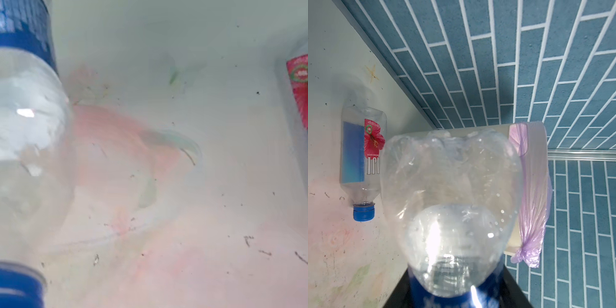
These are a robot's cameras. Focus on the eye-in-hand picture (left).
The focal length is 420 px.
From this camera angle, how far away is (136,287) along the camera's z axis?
32.5 centimetres

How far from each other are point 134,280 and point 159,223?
0.04m

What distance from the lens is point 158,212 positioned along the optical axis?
347mm

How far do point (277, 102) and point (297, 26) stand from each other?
0.07 metres

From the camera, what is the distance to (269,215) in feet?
1.07

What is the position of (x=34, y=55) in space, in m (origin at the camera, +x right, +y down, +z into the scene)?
(-0.033, -0.026, 0.115)

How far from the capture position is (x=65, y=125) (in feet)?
0.39

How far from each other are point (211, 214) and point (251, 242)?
0.101 ft

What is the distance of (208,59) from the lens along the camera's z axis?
39.8cm

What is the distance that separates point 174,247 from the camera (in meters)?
0.33

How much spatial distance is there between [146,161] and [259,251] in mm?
102

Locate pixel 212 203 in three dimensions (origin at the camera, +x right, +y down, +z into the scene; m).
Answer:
(0.037, 0.033, 0.340)

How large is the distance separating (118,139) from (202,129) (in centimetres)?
7.0

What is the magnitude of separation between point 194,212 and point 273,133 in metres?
0.08

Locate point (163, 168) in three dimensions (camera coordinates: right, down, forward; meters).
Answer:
(0.004, 0.011, 0.362)

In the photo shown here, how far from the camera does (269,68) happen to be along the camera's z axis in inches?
14.85

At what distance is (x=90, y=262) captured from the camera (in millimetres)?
340

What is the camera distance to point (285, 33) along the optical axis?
15.29 inches
